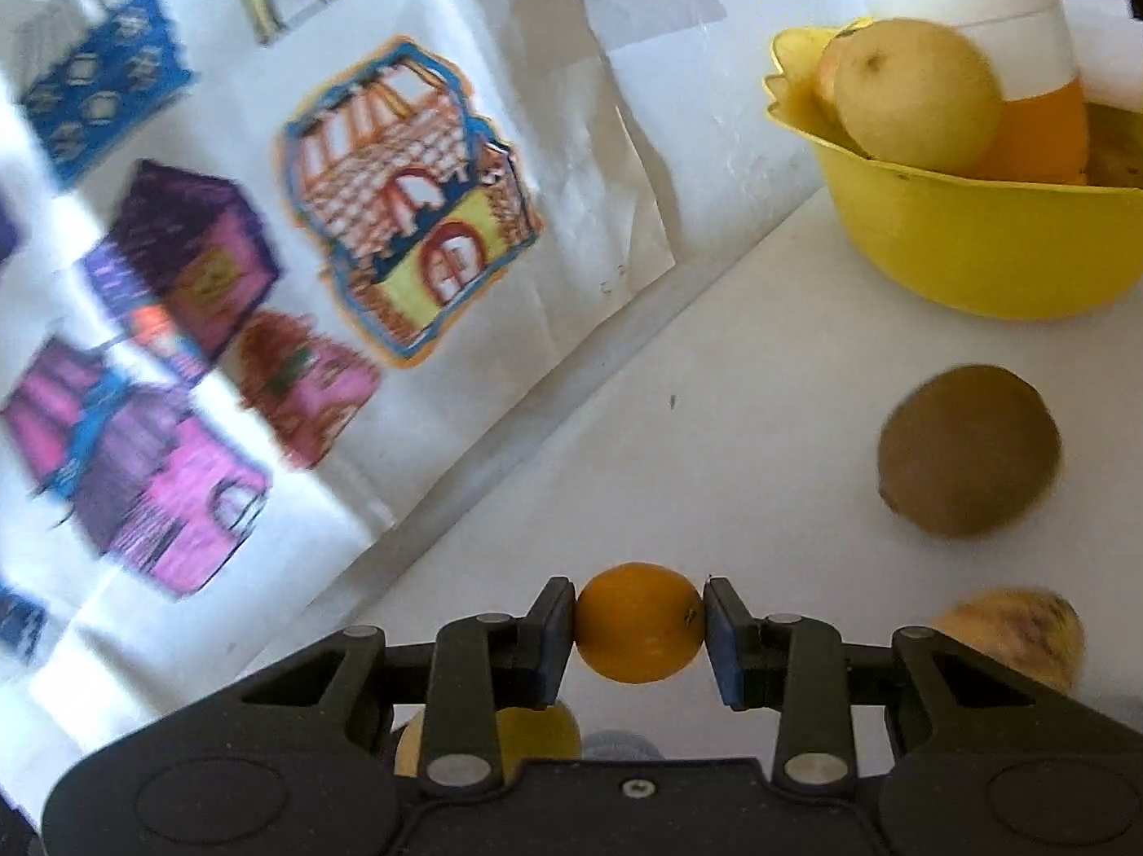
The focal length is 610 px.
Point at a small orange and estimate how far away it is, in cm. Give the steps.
Position in the image: (638, 620)
Endpoints: (637, 562), (641, 682)
Size in pixels = sqrt((641 - 637)^2 + (682 - 562)^2) = 120 px
Physical size: about 2.7 cm
Depth = focal length * physical size / size in pixels = 610 * 2.7 / 120 = 13.7 cm
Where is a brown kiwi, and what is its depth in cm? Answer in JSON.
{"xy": [968, 450], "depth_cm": 16.3}
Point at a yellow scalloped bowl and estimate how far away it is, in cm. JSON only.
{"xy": [991, 248], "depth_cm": 18.2}
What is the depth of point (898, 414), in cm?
18.5
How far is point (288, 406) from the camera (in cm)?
18.5
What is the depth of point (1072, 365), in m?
0.206
